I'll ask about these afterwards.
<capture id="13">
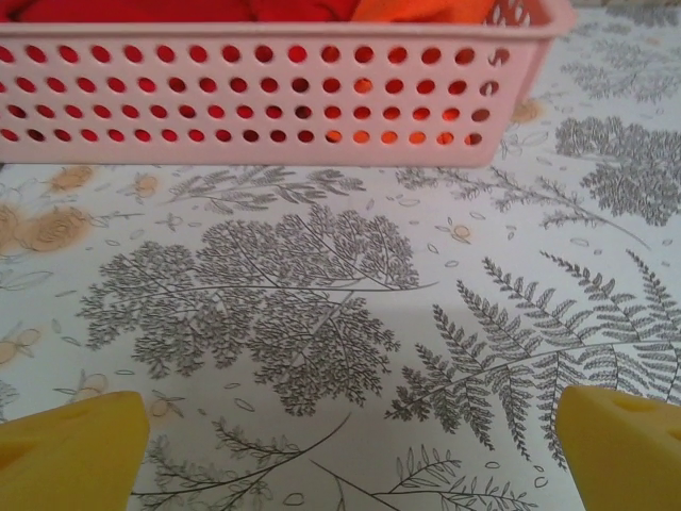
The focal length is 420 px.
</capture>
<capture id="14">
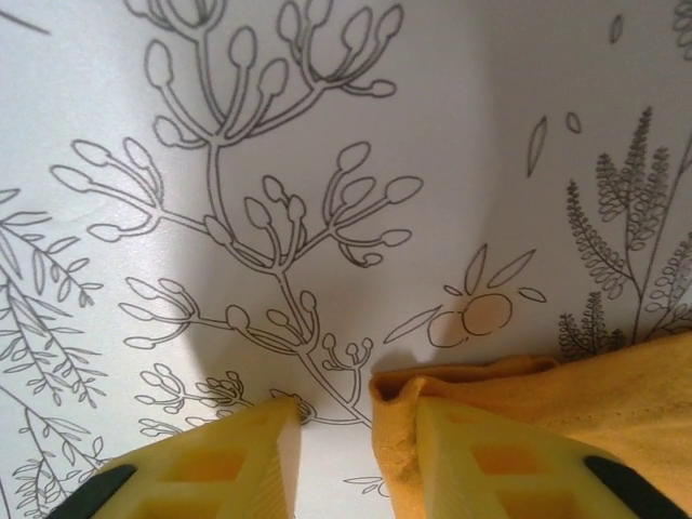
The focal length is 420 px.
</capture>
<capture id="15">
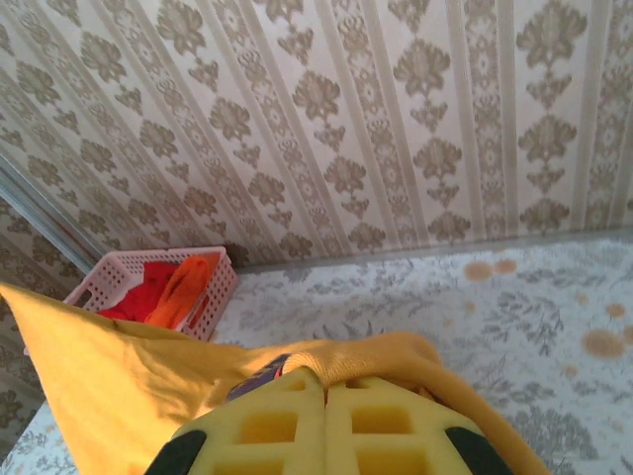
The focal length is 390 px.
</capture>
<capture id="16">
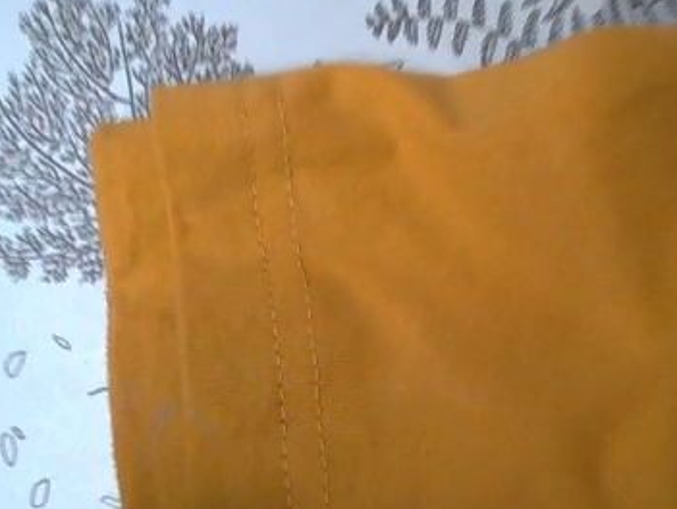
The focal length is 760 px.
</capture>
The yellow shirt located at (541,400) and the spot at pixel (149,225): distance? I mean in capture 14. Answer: 83 millimetres
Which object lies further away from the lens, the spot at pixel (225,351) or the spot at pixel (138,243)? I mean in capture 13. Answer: the spot at pixel (138,243)
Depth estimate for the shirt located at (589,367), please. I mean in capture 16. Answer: 125 millimetres
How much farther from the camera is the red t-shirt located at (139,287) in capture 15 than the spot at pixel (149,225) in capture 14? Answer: 723 millimetres
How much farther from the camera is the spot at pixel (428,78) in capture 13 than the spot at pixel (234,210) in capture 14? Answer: 123 millimetres
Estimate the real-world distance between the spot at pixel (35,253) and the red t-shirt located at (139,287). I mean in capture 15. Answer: 229 millimetres
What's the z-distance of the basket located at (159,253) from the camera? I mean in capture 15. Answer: 794 millimetres
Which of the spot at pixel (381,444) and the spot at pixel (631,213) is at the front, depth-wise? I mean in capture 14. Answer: the spot at pixel (631,213)
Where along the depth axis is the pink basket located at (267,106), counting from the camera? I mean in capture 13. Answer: 207 millimetres
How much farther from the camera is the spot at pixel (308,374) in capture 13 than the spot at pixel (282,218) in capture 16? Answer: 35 millimetres
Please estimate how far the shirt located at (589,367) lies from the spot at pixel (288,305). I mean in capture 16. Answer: 53 millimetres
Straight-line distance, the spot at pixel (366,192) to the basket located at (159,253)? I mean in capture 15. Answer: 451 millimetres
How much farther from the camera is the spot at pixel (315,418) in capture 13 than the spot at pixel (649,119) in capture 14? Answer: 95 millimetres
